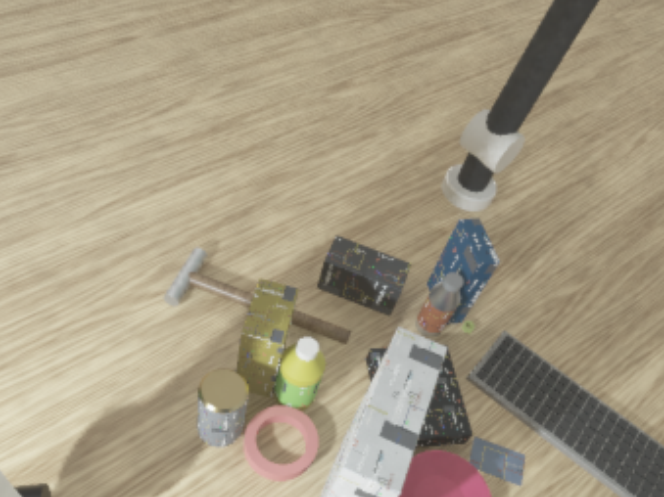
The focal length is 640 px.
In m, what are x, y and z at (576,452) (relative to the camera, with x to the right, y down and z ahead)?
(0.389, 0.325, 0.983)

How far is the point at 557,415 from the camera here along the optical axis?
1018 millimetres

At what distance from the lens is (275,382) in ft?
3.161

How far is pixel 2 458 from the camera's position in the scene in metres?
0.837

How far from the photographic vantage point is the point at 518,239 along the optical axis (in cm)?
128.9

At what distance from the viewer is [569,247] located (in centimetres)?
130.2

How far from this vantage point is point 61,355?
949 millimetres

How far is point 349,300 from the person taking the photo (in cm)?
111.0

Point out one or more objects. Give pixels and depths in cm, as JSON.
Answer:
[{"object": "box", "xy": [363, 274], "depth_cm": 105.6}, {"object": "bottle", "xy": [300, 374], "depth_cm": 88.1}]

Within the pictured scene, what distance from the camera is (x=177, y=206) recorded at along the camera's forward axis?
117.9 cm

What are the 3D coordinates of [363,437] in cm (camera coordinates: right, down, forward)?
(3.1, 18.7, 61.8)
